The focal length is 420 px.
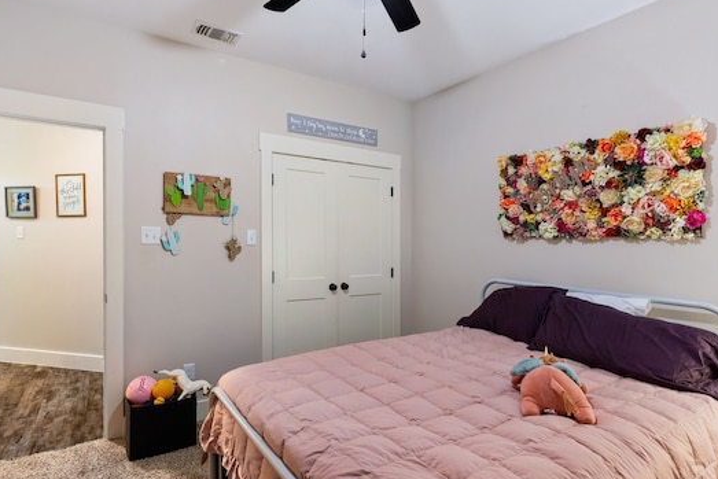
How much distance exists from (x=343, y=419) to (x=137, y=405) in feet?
5.19

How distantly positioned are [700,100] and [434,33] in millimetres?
1537

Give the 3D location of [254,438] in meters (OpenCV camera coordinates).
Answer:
(-0.38, 0.73, 1.53)

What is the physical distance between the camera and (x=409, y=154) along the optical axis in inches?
158

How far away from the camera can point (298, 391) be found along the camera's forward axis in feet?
5.70

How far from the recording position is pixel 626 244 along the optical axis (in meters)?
2.48

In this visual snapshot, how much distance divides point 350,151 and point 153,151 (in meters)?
1.57

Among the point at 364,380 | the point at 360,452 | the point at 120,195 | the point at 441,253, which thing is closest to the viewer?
the point at 360,452

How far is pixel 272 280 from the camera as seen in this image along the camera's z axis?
3242 millimetres

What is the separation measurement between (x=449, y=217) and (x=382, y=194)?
2.16 ft

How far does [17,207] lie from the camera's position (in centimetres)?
417

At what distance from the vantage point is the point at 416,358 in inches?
88.6

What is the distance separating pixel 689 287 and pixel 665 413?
978 mm

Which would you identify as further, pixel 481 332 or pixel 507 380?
pixel 481 332

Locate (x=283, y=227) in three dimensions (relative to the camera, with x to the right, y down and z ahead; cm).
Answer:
(-60, -10, 330)

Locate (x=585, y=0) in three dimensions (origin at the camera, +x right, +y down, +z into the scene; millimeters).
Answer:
(1279, -1348, 2325)

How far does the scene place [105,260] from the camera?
103 inches

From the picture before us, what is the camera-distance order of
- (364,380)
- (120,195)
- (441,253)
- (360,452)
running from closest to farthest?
(360,452)
(364,380)
(120,195)
(441,253)

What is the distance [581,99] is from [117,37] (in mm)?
3012

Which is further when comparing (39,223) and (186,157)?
(39,223)

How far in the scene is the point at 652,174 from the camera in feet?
7.59

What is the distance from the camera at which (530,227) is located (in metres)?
2.95

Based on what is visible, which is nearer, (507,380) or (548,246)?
(507,380)
